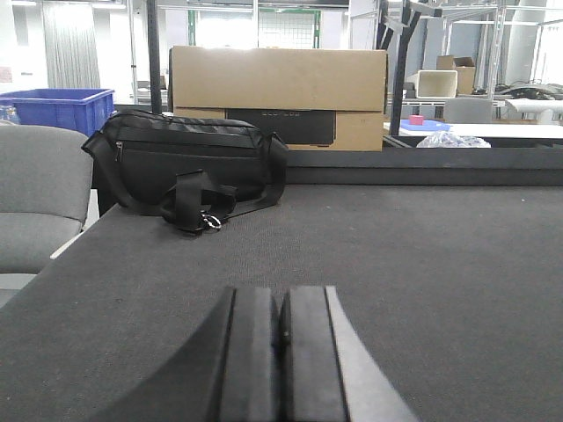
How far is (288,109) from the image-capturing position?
2.981ft

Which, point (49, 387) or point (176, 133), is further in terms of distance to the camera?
point (176, 133)

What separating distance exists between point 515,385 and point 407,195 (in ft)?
1.808

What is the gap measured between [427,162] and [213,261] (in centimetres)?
56.7

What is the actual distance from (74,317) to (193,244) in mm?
203

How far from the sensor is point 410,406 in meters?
0.321

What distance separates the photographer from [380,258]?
57.2 cm

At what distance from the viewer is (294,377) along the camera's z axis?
77mm

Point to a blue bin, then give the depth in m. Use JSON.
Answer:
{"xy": [54, 107], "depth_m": 1.392}

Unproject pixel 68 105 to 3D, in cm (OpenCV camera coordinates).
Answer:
(-64.4, -27.3, 139.3)

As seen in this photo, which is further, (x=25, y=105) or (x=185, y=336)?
(x=25, y=105)

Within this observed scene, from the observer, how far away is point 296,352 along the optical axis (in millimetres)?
83

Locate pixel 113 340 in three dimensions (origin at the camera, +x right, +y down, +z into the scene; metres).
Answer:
(-0.144, 0.136, 0.398)

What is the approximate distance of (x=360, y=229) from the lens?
675 millimetres

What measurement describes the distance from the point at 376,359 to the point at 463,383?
6.8 centimetres

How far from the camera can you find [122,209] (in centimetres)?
76.9

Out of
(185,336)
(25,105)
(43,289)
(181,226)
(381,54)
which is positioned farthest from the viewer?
(25,105)

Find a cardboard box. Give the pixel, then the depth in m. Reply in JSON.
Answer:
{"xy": [277, 92], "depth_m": 0.900}

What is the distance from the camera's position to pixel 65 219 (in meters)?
1.133
